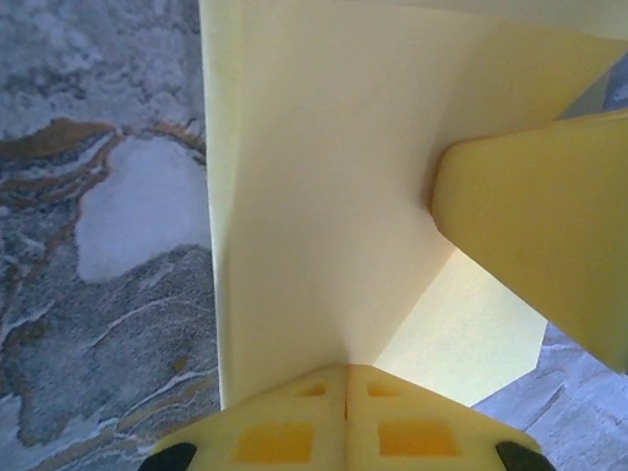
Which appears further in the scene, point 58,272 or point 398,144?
point 398,144

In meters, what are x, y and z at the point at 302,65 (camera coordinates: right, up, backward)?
(-0.001, 0.023, -0.064)

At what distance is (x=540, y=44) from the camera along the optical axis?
0.088m

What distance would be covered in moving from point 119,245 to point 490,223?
0.176 feet

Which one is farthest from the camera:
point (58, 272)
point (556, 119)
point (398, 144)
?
point (556, 119)

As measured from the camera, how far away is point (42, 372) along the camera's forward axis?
0.203 feet

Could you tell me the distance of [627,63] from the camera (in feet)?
0.357

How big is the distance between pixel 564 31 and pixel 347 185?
0.057 metres

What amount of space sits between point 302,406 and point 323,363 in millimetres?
16

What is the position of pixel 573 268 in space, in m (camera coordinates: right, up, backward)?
(0.035, -0.005, -0.064)

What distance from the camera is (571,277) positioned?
0.209 ft

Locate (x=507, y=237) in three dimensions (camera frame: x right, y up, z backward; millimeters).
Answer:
(29, 0, -72)

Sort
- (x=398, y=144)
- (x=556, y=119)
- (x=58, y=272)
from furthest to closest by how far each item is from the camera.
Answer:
(x=556, y=119) → (x=398, y=144) → (x=58, y=272)

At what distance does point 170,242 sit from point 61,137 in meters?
0.019

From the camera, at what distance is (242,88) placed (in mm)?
61

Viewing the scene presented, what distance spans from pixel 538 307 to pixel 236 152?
4.8 centimetres

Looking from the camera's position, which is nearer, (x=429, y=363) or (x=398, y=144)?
(x=398, y=144)

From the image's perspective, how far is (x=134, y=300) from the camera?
6.5 cm

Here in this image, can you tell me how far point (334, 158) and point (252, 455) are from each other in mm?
45

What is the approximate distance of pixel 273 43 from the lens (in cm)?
6.1

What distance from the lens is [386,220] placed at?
8.4cm

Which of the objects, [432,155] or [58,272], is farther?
[432,155]

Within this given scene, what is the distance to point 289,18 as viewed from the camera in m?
0.061
